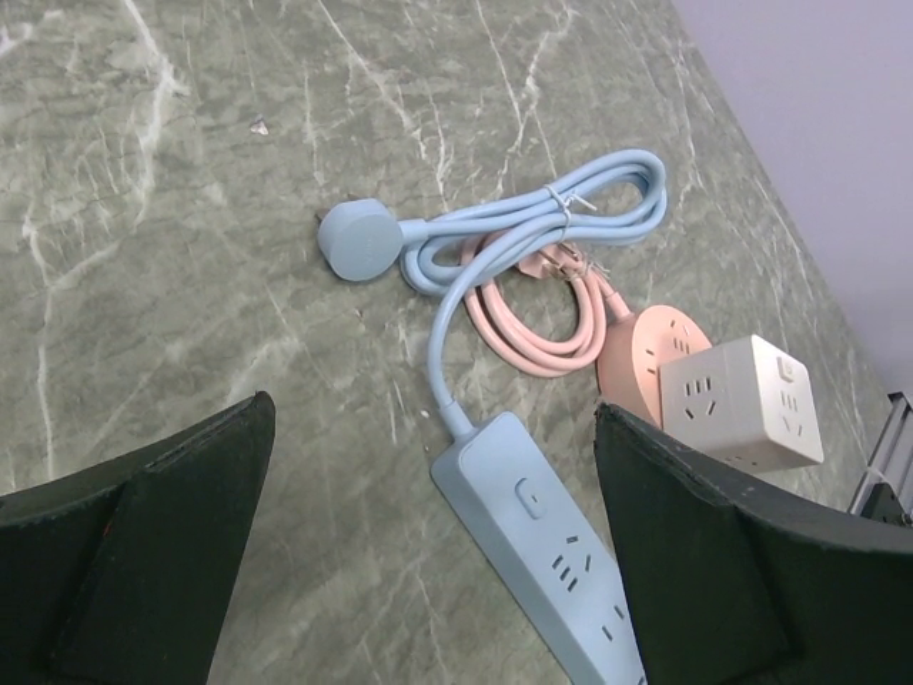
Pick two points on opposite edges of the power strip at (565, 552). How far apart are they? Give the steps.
Actual size ≈ 4.8 cm
Edges: (510, 590), (595, 533)
Size in pixels = √((595 - 510)² + (590 - 533)²) = 102 px
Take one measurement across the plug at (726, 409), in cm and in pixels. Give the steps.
Actual size ≈ 8.2 cm
Edges: (662, 422), (812, 394)
Size in pixels = √((812 - 662)² + (422 - 394)²) = 153 px
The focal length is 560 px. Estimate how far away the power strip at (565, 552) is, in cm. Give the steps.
Depth = focal length · actual size / size in pixels = 560 · 4.8 / 102 = 26.4 cm
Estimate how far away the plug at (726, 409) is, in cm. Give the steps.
Depth = focal length · actual size / size in pixels = 560 · 8.2 / 153 = 30.0 cm
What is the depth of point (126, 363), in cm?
20.0
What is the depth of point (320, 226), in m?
0.27
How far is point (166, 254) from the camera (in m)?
0.22
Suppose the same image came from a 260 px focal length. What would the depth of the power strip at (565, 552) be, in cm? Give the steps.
Depth = focal length · actual size / size in pixels = 260 · 4.8 / 102 = 12.2 cm
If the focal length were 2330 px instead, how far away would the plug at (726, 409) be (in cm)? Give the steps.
Depth = focal length · actual size / size in pixels = 2330 · 8.2 / 153 = 124.9 cm
